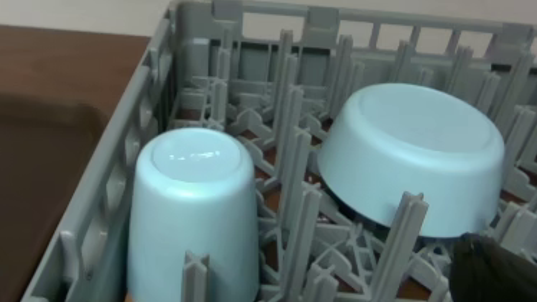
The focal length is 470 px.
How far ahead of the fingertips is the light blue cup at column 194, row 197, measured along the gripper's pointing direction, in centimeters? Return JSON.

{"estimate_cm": 10.0}

